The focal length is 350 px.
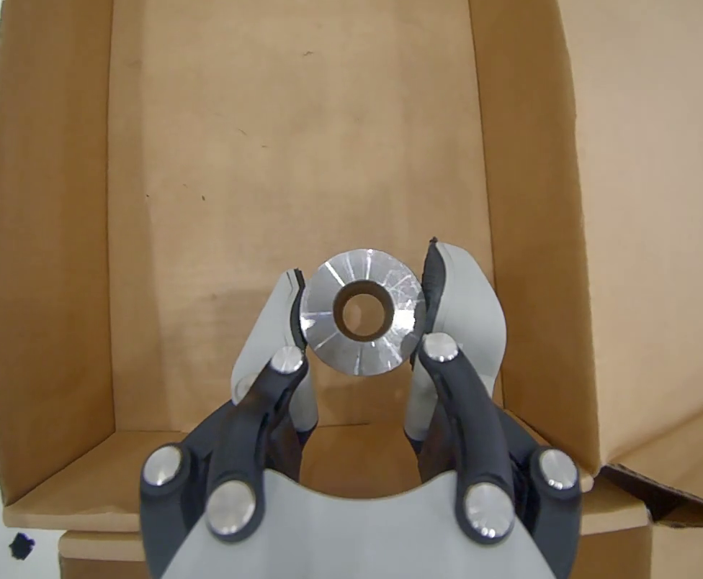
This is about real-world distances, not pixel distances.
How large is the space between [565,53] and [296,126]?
129 millimetres

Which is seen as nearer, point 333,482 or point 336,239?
point 333,482

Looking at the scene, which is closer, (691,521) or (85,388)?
(691,521)

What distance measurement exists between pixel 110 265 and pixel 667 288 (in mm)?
266

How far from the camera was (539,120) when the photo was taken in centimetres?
13.4

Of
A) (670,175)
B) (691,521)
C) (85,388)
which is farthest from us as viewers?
(85,388)

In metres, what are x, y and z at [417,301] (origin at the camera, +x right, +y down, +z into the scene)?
(0.020, 0.004, 0.109)

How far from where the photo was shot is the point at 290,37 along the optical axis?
18.2cm

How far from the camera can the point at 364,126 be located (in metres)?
0.18

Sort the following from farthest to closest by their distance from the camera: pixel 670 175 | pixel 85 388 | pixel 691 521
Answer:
pixel 85 388 → pixel 670 175 → pixel 691 521

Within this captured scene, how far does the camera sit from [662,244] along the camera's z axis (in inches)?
5.21

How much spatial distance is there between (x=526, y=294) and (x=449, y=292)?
74 millimetres

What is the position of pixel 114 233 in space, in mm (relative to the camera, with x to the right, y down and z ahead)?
(-124, -29, 184)

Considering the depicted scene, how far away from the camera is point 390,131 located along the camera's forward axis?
0.18 meters

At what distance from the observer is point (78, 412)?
6.22 inches

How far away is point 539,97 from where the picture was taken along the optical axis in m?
0.13

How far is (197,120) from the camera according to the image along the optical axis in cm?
18.3

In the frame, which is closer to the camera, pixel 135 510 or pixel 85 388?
pixel 135 510

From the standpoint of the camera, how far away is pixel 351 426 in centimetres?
17.9

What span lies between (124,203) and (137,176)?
1.6cm

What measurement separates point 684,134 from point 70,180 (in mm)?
298

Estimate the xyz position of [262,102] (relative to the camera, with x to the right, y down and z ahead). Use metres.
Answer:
(-0.049, -0.101, 0.183)

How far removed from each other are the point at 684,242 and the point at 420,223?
126mm
